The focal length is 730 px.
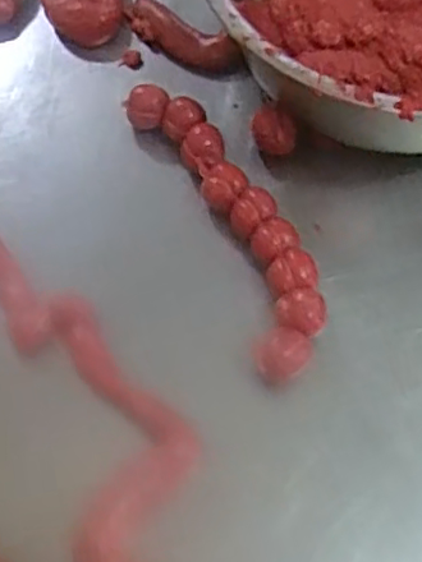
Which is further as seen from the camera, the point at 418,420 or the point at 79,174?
the point at 79,174

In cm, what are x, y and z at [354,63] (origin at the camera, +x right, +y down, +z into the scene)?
(11.9, -18.0, 60.5)

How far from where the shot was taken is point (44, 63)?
682mm

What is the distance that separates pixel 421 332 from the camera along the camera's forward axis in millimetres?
538

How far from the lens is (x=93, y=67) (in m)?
0.689

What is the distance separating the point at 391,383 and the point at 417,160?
0.195 metres

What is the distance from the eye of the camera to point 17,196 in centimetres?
60.5

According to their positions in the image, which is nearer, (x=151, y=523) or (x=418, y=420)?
(x=151, y=523)

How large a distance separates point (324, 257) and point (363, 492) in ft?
0.665

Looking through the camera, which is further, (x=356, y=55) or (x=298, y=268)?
(x=356, y=55)

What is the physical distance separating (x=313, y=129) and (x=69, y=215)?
211mm

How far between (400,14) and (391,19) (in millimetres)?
12

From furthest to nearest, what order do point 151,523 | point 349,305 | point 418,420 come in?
point 349,305, point 418,420, point 151,523

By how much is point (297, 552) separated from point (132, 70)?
0.445 metres

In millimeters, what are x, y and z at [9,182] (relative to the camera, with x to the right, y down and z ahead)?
(-169, -83, 612)

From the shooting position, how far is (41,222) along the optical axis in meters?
0.590

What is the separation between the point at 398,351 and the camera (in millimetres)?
530

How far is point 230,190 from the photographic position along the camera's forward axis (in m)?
0.580

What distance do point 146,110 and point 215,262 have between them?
146 millimetres

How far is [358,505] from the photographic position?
472mm

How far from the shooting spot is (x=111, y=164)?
0.622 meters

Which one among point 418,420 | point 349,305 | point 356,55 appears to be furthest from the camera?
point 356,55

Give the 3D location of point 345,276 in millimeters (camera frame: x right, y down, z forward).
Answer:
(105, -3, 569)
